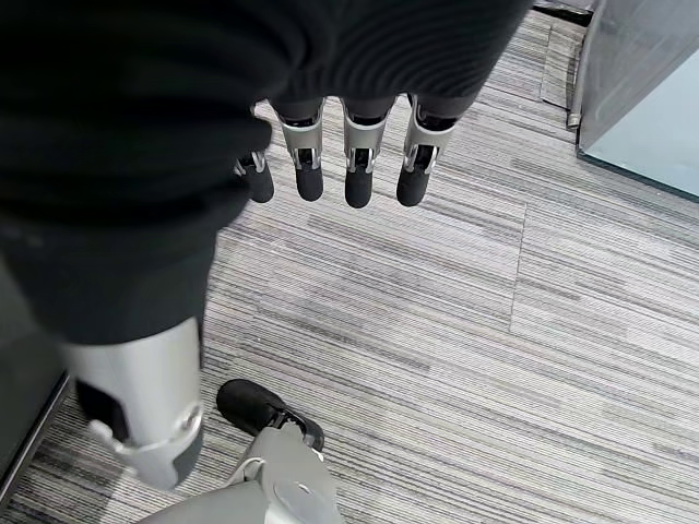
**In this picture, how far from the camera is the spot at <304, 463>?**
It's 0.341 metres away.

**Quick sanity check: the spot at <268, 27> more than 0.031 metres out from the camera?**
yes

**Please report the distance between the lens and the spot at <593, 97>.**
That's 0.780 metres.

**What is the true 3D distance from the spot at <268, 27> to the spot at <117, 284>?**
They're about 0.068 metres apart.

